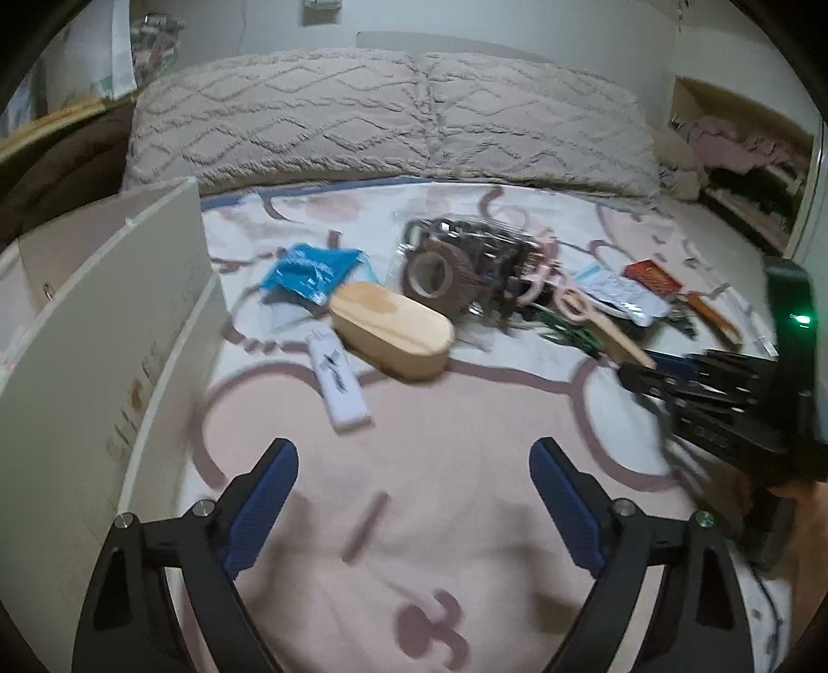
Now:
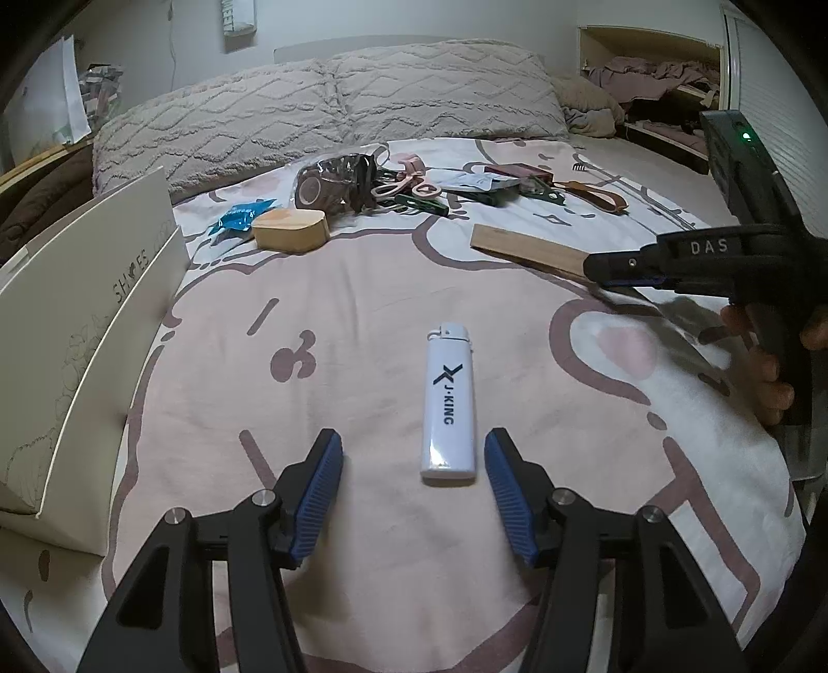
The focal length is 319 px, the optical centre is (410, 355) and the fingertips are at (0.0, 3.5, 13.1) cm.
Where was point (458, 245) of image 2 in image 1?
[621, 433]
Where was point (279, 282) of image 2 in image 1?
[387, 456]
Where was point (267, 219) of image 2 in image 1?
[355, 301]
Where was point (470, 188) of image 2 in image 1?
[618, 311]
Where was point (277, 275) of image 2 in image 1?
[379, 431]
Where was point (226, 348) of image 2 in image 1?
[309, 567]
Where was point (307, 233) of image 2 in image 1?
[423, 360]
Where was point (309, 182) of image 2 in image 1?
[428, 258]
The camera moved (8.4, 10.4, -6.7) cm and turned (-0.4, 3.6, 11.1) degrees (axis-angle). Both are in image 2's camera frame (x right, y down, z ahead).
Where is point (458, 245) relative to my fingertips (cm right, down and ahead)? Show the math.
In image 1: (621, 433)
Lens distortion: too large to triangulate
Depth: about 22.9 cm
Right of the camera: about 3.6 cm
Down from the camera: about -8.3 cm
From the fingertips = (right, down, depth) - fingertips = (3.6, -8.3, 22.9) - (0.0, 3.5, 13.1) = (3.6, -11.8, 9.8) cm
Between the fingers? no
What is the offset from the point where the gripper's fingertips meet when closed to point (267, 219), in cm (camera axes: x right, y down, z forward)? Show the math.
In image 1: (355, 301)
Lens distortion: too large to triangulate
Depth: about 26.2 cm
Right of the camera: about -13.7 cm
Down from the camera: about -13.0 cm
From the fingertips = (right, down, depth) - fingertips = (-13.7, -13.0, 26.2) - (0.0, 3.5, 13.1) = (-13.7, -16.5, 13.1) cm
Between the fingers? no
